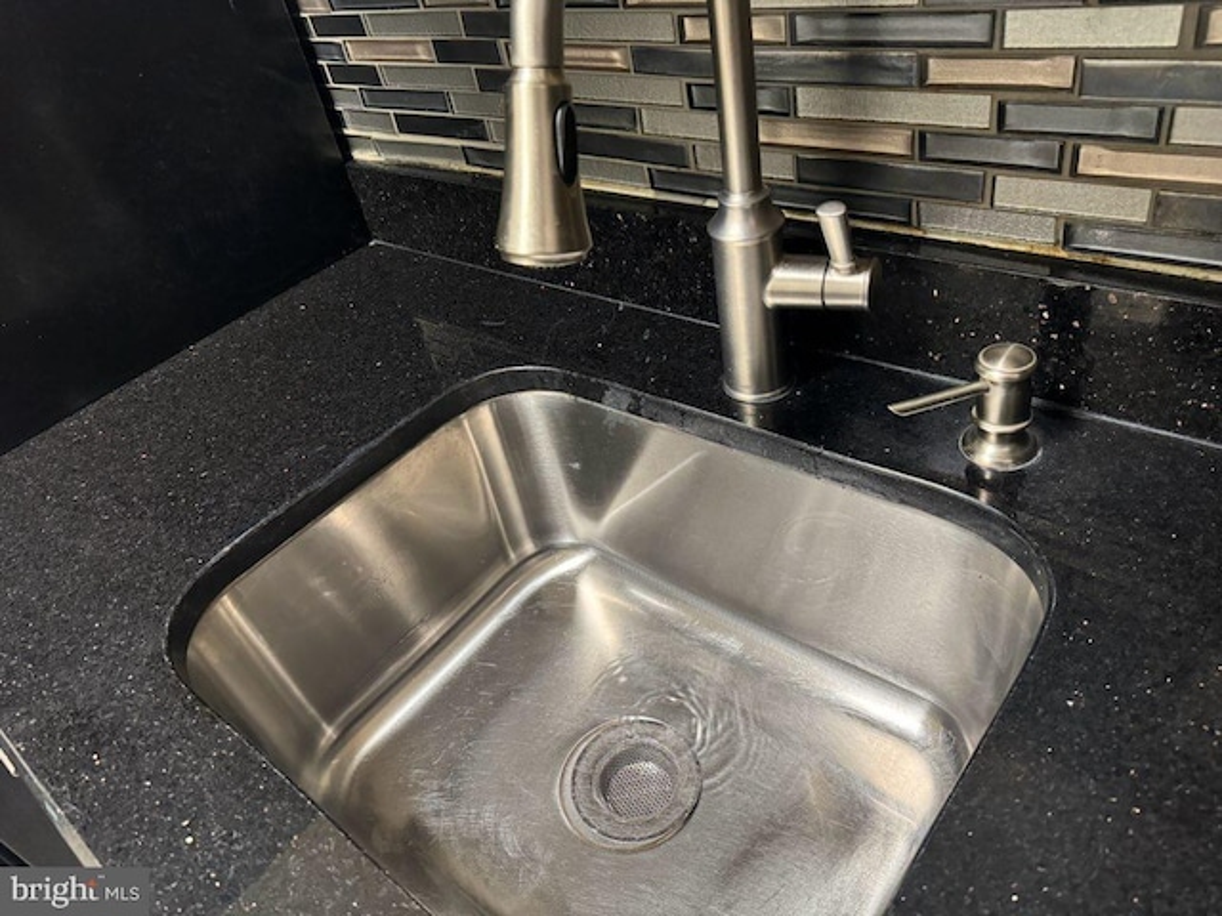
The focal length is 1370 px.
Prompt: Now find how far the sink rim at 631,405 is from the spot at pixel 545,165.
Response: 28.2cm.

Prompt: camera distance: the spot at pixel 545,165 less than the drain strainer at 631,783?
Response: Yes.

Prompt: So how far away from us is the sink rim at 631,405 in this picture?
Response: 104.8cm.

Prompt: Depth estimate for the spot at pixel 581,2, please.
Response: 102.8cm.

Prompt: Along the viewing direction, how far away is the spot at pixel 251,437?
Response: 108.6cm.

